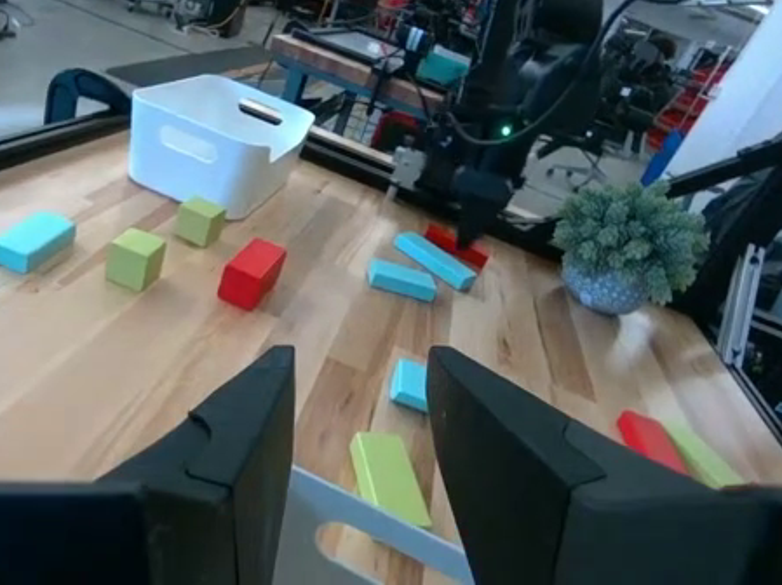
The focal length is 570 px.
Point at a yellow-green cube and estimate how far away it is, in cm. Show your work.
Position in the image: (134, 255)
Opposite edges: (125, 287), (143, 232)
Span in the image = √((143 - 125)² + (287 - 232)²) = 58 px
Physical span ≈ 4.0 cm
Depth = focal length × physical span / span in the image = 570 × 4.0 / 58 = 39.3 cm
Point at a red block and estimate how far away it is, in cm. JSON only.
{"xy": [251, 272], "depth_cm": 40.5}
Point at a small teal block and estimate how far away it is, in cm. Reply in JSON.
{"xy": [20, 251], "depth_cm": 36.2}
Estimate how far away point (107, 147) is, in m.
0.58
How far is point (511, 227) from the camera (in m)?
0.72
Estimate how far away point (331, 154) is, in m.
0.75
